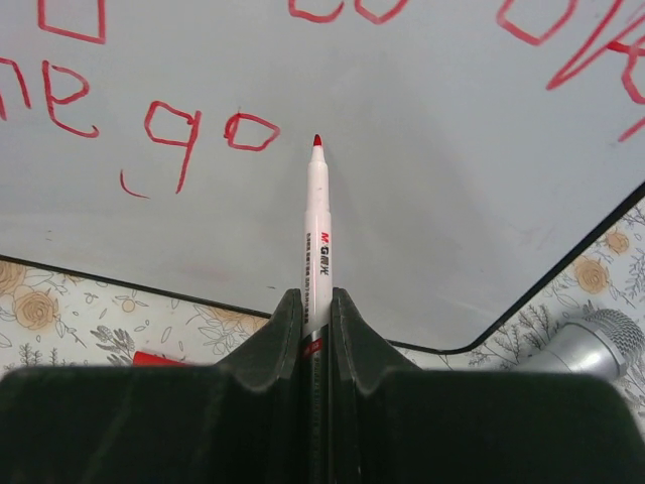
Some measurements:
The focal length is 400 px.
Estimate depth: the spot at (x=176, y=288). Answer in a sentence. Answer: It's 11.3 inches away.
Estimate depth: the spot at (x=255, y=363). Answer in a sentence. Answer: It's 3.0 inches away.
Estimate depth: the spot at (x=171, y=380). Answer in a sentence. Answer: It's 1.3 inches away.
Estimate depth: the spot at (x=88, y=135). Answer in a sentence. Answer: It's 7.6 inches away.
Estimate depth: the spot at (x=435, y=111). Answer in a sentence. Answer: It's 6.3 inches away.
